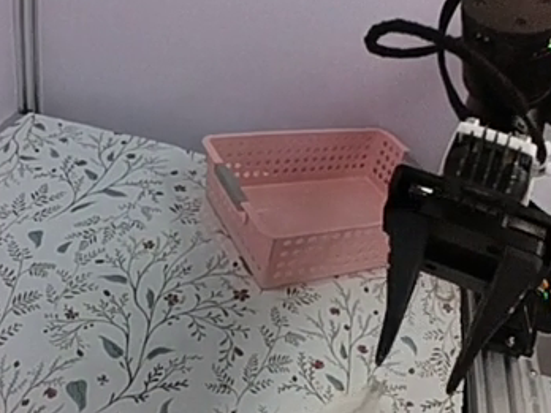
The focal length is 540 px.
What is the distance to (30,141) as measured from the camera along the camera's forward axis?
0.752 m

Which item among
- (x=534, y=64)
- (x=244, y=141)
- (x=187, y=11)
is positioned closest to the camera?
(x=534, y=64)

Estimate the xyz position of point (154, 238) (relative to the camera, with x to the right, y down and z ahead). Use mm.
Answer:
(-142, 37, 623)

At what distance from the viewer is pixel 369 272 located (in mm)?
649

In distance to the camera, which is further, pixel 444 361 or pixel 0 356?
pixel 444 361

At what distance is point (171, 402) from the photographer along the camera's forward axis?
0.445 metres

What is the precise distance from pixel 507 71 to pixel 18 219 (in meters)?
0.555

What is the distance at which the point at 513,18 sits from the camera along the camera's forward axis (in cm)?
26.0

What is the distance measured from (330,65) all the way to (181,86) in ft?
0.762

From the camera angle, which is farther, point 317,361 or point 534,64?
point 317,361

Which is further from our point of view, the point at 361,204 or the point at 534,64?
the point at 361,204

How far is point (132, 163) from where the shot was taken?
0.746 m

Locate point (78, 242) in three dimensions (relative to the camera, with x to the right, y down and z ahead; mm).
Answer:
(-226, 40, 590)

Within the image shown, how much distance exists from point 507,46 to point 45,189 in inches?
23.14

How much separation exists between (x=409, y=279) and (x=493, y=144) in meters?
0.089

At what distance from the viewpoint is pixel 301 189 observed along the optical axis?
0.763 meters

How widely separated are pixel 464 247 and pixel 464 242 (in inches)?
1.08

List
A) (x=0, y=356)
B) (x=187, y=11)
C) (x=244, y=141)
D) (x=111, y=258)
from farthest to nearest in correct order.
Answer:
(x=187, y=11)
(x=244, y=141)
(x=111, y=258)
(x=0, y=356)

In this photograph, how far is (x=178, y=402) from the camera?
0.447 meters

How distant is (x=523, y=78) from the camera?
26.9 centimetres

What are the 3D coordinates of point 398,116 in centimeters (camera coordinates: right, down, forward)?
(18.3, -13.5, 78.4)

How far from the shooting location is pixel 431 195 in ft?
0.942

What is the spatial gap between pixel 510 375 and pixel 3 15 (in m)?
0.862
